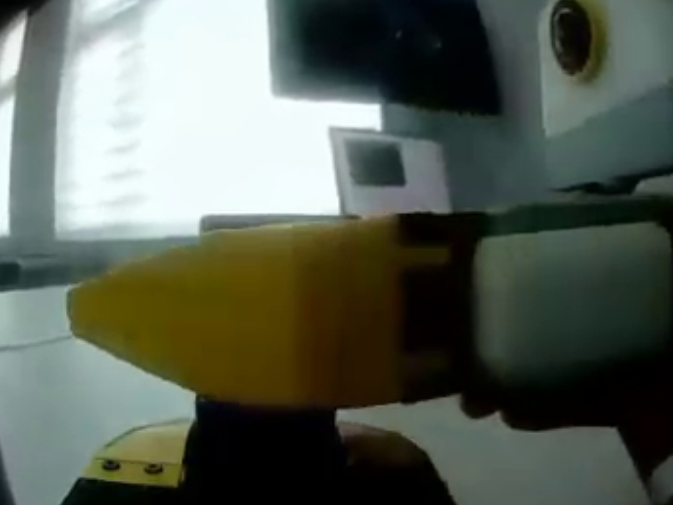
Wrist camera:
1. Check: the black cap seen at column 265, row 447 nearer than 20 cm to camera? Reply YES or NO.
YES
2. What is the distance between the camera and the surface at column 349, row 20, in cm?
91.2 cm
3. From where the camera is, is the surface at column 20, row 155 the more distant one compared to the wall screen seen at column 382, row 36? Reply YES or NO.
YES
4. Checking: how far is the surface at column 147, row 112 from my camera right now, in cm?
154.1 cm
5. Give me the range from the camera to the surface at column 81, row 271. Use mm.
1757 mm
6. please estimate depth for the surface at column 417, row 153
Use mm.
1090 mm
